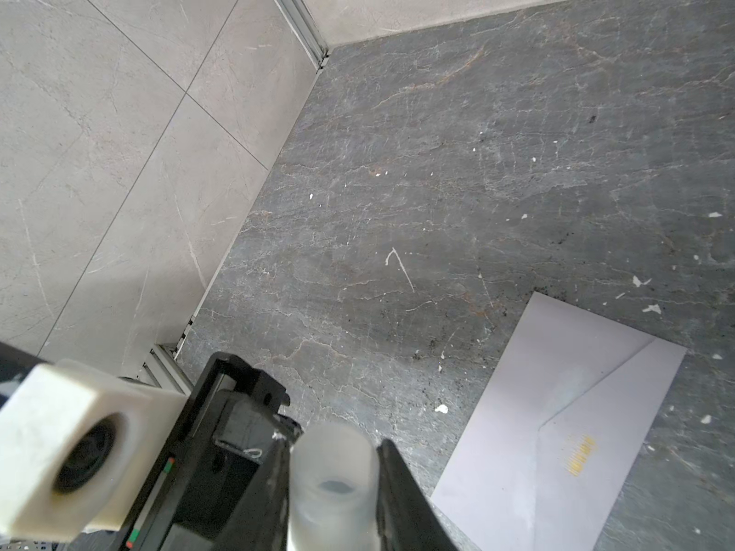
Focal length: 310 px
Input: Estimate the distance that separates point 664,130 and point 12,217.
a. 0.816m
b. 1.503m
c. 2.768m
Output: a
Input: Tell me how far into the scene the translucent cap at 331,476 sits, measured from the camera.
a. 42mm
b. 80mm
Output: b
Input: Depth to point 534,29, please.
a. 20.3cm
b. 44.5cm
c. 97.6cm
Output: b
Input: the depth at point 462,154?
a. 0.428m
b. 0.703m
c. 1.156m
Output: a
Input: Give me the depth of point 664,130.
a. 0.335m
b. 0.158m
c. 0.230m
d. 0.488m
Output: a
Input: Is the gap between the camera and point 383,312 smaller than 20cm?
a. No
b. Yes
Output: a
